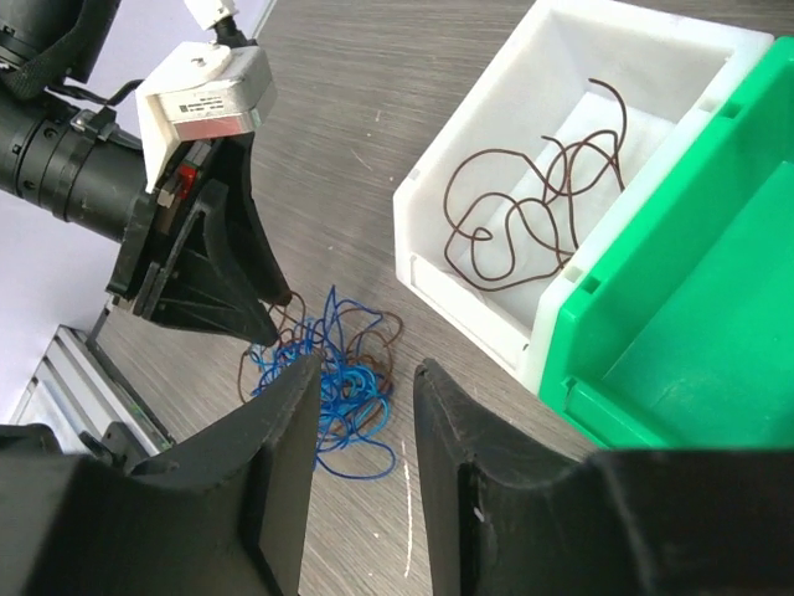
Measure how far the white bin at [675, 61] is from the gripper's fingertips. Reply in plain English. -> The fingertips are 0.224 metres from the white bin at [675, 61].
Check whether the green box at [730, 342] lies right of the TCP. Answer yes or no. -> Yes.
Compute the depth of the green box at [730, 342] in camera coordinates. Reply in plain English. -> Roughly 0.258 metres.
